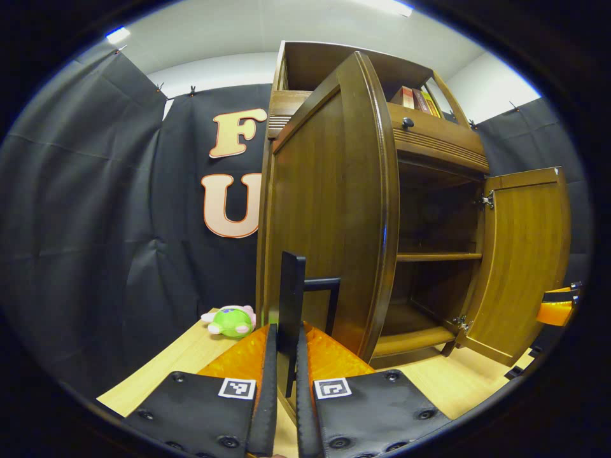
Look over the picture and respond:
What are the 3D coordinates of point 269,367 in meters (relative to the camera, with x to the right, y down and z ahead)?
(-0.015, 0.073, 0.073)

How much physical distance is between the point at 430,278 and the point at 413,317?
170mm

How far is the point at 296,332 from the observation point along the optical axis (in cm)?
10.0

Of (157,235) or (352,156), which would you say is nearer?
(352,156)

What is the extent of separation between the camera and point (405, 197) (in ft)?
2.376

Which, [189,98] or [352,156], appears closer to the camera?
[352,156]

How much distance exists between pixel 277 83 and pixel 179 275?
0.999 meters

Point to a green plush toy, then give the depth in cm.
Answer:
(231, 320), 54.9 cm

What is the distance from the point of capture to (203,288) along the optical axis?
3.034ft

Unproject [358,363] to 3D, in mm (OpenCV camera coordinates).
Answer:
(28, 73, 76)

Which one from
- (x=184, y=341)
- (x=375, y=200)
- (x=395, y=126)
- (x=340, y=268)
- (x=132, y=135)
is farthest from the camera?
(x=132, y=135)

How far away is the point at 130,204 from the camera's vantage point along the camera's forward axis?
0.624 m

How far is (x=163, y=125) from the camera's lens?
2.609 ft

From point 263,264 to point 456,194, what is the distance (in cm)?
61.0

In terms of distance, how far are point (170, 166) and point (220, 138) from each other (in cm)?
31.2

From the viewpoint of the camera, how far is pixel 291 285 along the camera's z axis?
0.109m

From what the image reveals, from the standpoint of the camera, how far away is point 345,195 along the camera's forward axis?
0.145 m

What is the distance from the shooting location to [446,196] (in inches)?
22.25
